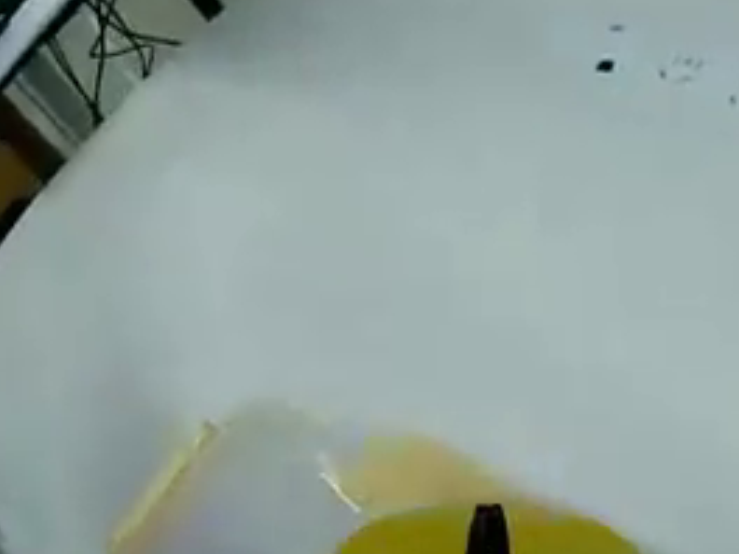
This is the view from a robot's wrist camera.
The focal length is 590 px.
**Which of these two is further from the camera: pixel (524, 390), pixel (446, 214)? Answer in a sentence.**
Pixel (446, 214) is further away.

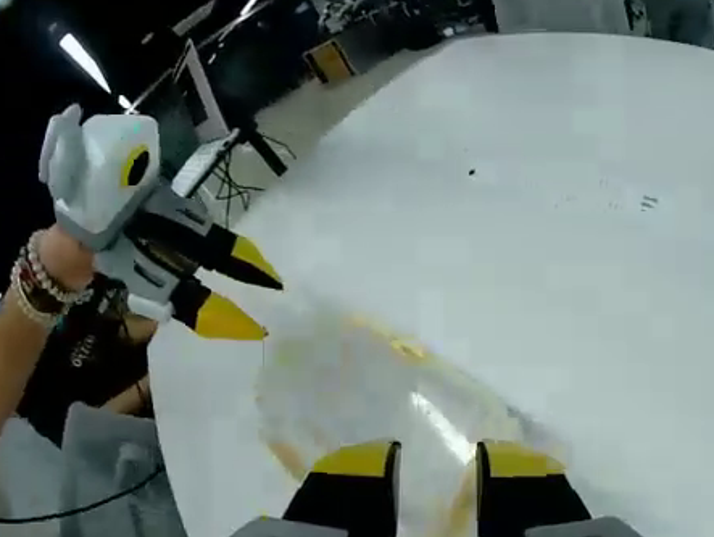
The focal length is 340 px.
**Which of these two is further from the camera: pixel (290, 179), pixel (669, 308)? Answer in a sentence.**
Pixel (290, 179) is further away.

